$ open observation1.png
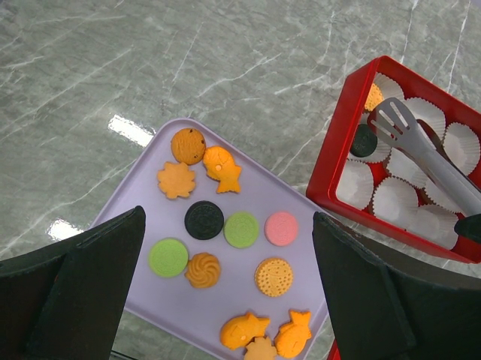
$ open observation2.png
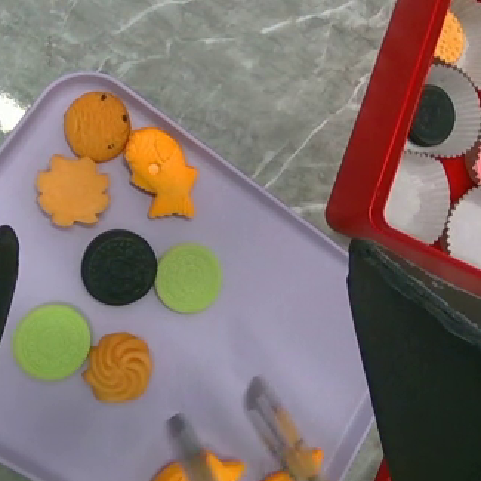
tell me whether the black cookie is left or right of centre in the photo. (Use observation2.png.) Left
